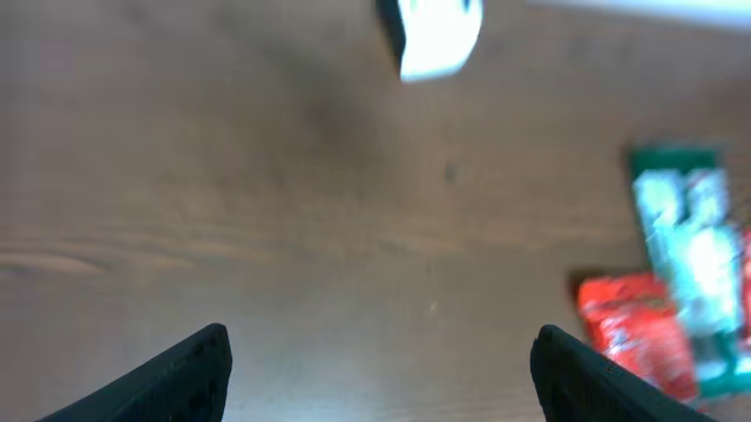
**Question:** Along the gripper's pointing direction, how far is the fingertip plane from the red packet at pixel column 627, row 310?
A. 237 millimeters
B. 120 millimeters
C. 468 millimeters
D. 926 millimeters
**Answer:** A

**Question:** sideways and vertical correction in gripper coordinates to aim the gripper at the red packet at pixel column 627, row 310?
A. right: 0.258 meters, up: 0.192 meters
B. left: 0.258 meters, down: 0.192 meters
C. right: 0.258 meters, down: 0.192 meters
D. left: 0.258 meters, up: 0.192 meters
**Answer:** C

